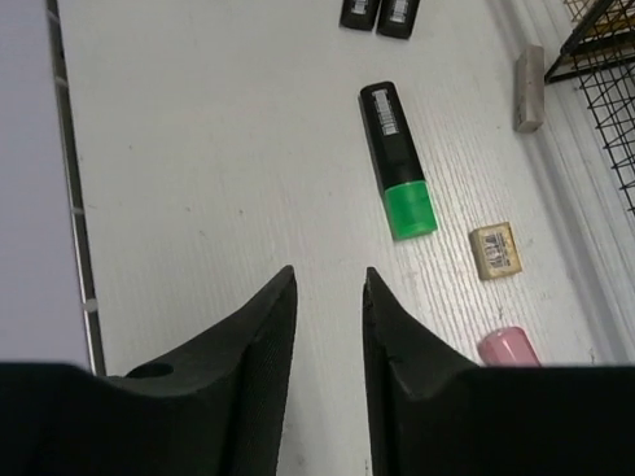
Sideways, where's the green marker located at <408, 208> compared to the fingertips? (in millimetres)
Close to 42 millimetres to the right.

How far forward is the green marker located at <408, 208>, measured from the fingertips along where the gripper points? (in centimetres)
Close to 12.5 centimetres.

